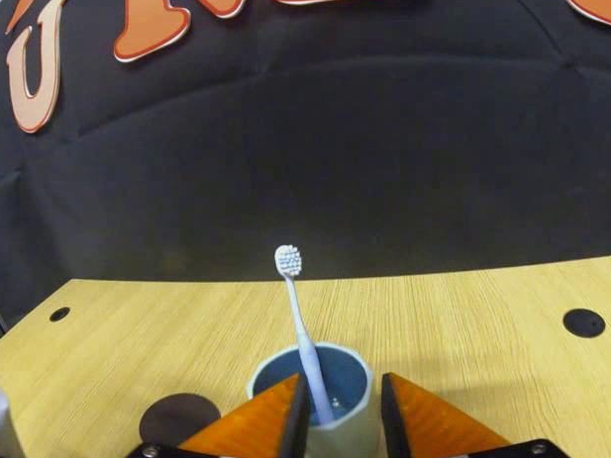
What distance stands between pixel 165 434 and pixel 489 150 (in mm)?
452

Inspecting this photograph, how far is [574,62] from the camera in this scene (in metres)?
0.190

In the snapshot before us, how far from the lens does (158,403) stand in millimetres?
257

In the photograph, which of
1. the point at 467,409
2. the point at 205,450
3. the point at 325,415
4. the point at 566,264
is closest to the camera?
the point at 205,450

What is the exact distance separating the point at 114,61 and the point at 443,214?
0.446 meters

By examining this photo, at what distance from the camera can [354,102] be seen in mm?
279

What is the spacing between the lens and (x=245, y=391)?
26.6 centimetres

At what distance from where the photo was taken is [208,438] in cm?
8.5

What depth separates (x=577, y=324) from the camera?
234mm

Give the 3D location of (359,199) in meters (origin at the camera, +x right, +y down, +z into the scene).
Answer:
(0.059, -0.037, 0.342)

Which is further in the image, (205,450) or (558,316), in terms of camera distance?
(558,316)

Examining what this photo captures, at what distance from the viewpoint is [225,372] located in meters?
0.294

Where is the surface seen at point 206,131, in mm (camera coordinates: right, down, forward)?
(-110, -121, 322)

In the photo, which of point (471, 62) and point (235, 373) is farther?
point (235, 373)

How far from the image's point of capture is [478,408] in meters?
0.194

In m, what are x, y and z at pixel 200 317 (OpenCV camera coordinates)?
(-0.143, 0.131, 0.394)

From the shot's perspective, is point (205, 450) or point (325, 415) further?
point (325, 415)

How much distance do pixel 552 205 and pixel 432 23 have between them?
0.880 feet

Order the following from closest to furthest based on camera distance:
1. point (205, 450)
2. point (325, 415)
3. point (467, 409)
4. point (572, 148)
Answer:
point (205, 450) < point (325, 415) < point (467, 409) < point (572, 148)

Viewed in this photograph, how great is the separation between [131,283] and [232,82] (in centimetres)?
43.1

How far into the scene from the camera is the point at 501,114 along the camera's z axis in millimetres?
252

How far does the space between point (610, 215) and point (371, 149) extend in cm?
34.2

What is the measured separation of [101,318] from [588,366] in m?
0.650
